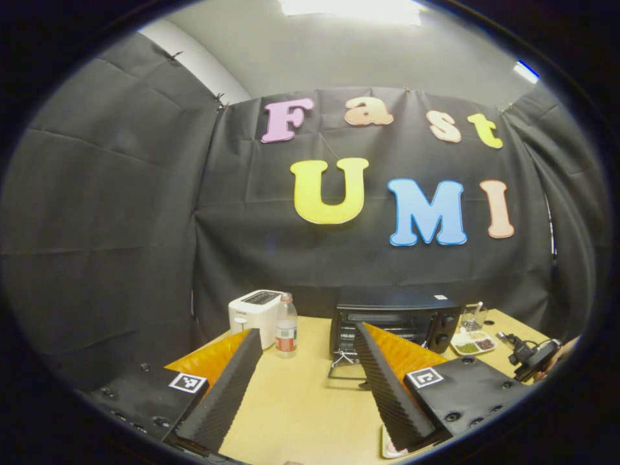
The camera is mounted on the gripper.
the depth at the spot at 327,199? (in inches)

34.9 inches

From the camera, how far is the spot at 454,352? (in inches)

15.8 inches

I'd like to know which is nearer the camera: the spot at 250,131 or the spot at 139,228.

The spot at 139,228

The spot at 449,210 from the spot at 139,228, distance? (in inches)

51.1 inches

